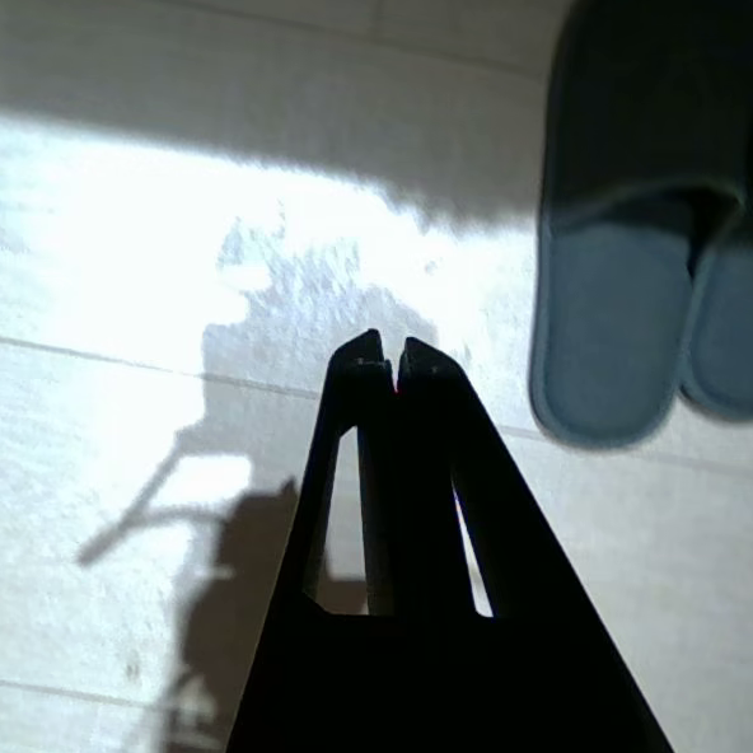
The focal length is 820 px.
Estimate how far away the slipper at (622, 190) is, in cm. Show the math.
Physical size ≈ 10.0 cm
Edges: (543, 179), (739, 207)
Size in the image = √((739 − 543)² + (207 − 179)²) = 198 px
Distance = focal length × physical size / size in the image = 820 × 10.0 / 198 = 41.4 cm
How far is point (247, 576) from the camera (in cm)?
46.9
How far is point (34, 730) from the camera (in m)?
0.472
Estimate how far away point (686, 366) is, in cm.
45.6
